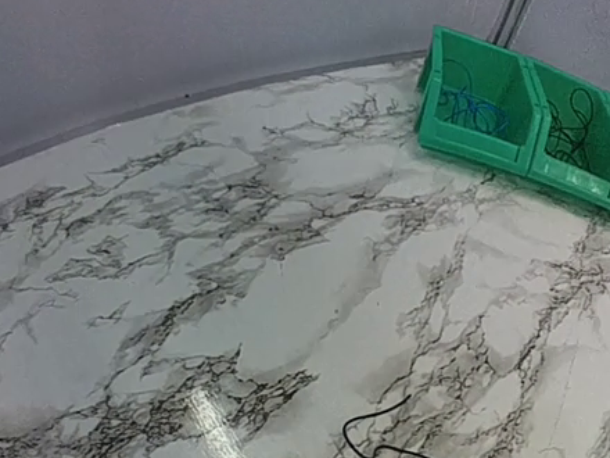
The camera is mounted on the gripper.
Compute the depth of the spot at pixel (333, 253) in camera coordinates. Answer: About 38.0 cm.
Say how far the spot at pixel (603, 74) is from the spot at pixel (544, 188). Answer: About 29.7 cm.
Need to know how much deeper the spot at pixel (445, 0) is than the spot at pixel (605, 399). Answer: About 28.8 cm.
